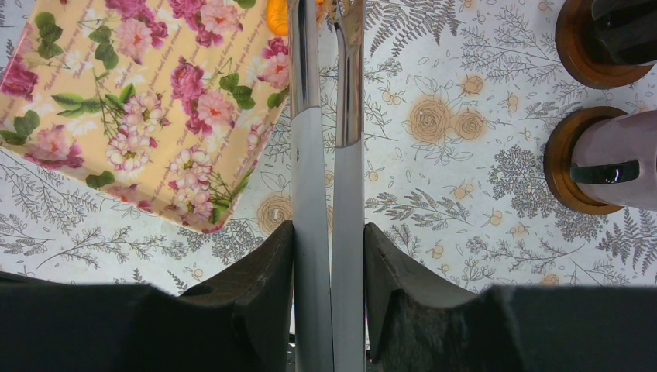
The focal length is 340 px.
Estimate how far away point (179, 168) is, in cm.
30.1
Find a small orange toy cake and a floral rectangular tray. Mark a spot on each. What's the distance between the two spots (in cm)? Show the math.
Small orange toy cake: at (277, 15), depth ≈ 29.1 cm
Floral rectangular tray: at (155, 101), depth ≈ 29.4 cm
Gap in the image plane ≈ 13.2 cm
Depth gap = 29.4 − 29.1 = 0.3 cm
Straight-line distance = √(gap in the image plane² + depth gap²) = √(13.2² + 0.3²) = 13.2 cm
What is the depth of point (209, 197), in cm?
30.5
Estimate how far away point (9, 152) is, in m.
0.275
